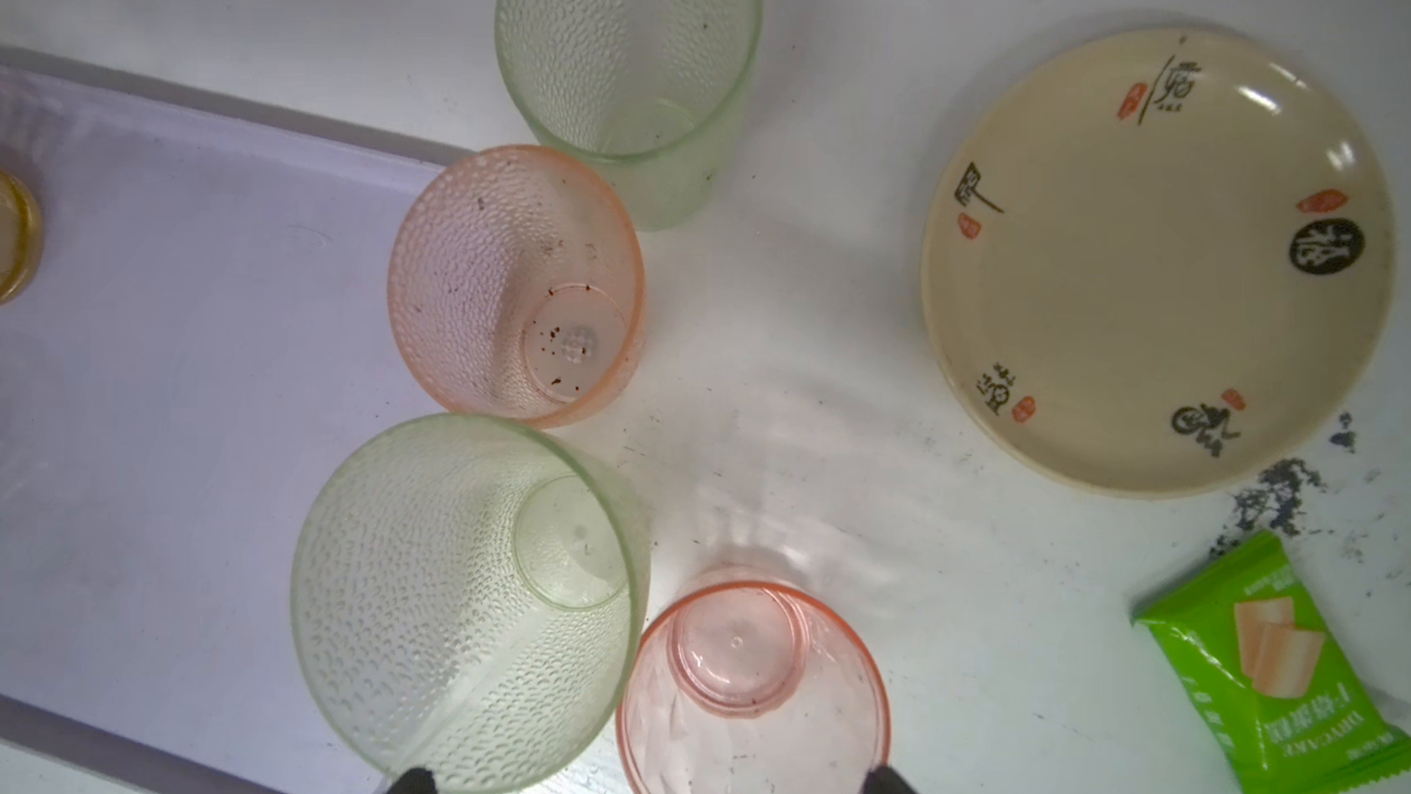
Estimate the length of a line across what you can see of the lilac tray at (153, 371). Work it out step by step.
Actual size ≈ 27.6 cm
Edges: (64, 760), (160, 100)
Size in the image = √((160 − 64)² + (760 − 100)²) = 667 px
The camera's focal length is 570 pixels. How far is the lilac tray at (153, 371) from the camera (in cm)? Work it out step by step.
Depth = focal length × actual size / size in the image = 570 × 27.6 / 667 = 23.6 cm
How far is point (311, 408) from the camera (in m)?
0.243
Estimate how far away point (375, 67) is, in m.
0.241
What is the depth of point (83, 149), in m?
0.252
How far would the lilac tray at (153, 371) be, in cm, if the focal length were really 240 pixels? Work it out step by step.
Depth = focal length × actual size / size in the image = 240 × 27.6 / 667 = 9.9 cm
